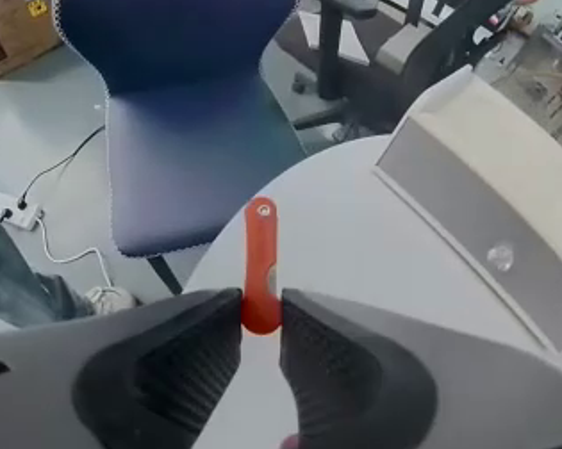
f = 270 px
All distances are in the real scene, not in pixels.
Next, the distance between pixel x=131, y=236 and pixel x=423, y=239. They're about 395 millimetres apart.
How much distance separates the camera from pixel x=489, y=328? Estimated at 190 millimetres.
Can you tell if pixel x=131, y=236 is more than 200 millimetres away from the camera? yes
